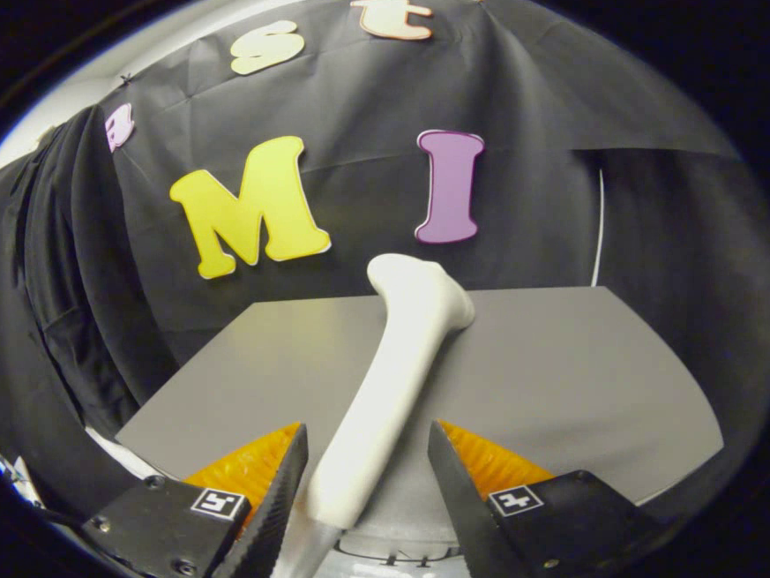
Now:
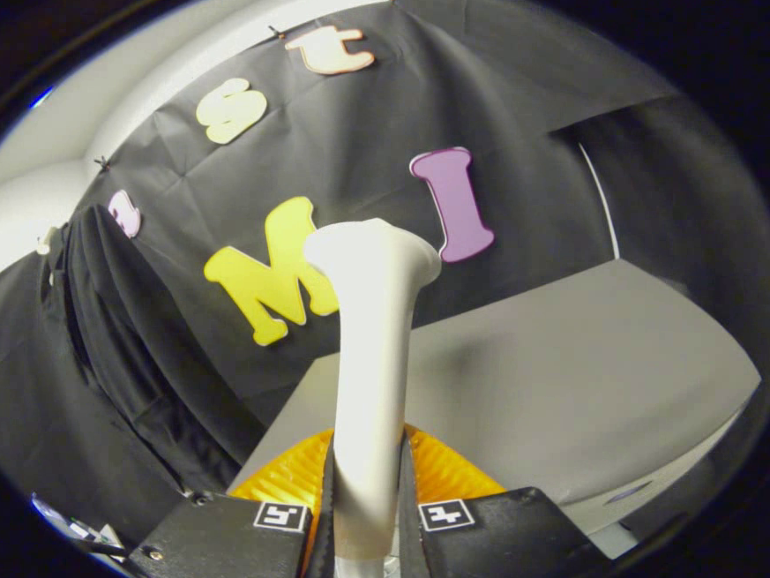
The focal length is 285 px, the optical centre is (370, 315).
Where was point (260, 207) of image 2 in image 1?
[250, 138]
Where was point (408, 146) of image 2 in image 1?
[425, 119]
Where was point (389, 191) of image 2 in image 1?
[386, 155]
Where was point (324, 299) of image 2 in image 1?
[282, 243]
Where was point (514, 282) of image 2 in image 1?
[479, 280]
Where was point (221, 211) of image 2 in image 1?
[210, 135]
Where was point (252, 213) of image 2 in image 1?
[240, 142]
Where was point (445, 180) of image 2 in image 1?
[449, 161]
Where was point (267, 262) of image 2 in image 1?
[236, 193]
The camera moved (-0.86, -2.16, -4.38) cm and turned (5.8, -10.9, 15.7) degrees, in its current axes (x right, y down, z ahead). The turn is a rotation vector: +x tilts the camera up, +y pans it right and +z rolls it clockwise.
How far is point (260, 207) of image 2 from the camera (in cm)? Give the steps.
Match in image 1: (250, 138)
Lens distortion: too large to triangulate
Depth by eye ≈ 59.3 cm
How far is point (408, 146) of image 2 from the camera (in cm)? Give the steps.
Match in image 1: (425, 119)
Lens distortion: too large to triangulate
Depth by eye ≈ 49.3 cm
